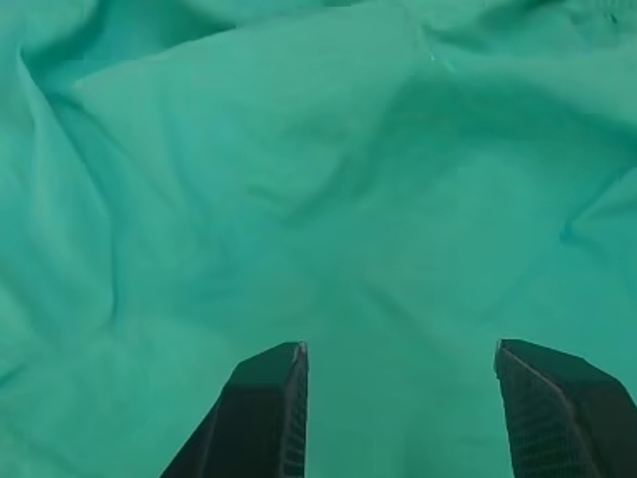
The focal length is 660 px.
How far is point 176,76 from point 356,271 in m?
0.085

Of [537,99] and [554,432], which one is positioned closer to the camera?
[554,432]

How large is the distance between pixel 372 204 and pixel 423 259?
0.025 meters

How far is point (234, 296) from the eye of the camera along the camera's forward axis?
19.4 centimetres

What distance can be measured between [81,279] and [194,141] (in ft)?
0.182

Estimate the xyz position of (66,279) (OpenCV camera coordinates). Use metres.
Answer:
(-0.073, 0.012, 0.196)

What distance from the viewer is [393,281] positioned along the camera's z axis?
193 millimetres

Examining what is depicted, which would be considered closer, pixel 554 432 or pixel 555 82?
pixel 554 432

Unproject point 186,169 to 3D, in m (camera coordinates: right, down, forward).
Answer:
(-0.041, -0.021, 0.212)

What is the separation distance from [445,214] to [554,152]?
0.042 metres

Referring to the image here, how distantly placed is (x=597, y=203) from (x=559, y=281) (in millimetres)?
31

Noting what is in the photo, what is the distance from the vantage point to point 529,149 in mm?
212

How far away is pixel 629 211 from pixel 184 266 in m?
0.138

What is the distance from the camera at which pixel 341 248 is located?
0.201m

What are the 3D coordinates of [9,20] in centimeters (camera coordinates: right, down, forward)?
(-11.8, -8.3, 26.6)

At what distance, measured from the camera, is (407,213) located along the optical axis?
20.7 centimetres

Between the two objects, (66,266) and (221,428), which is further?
(66,266)

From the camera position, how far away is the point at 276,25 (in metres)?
0.215

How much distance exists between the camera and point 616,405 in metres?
0.072

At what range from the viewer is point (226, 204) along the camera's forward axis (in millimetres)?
206

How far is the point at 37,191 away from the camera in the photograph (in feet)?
0.695
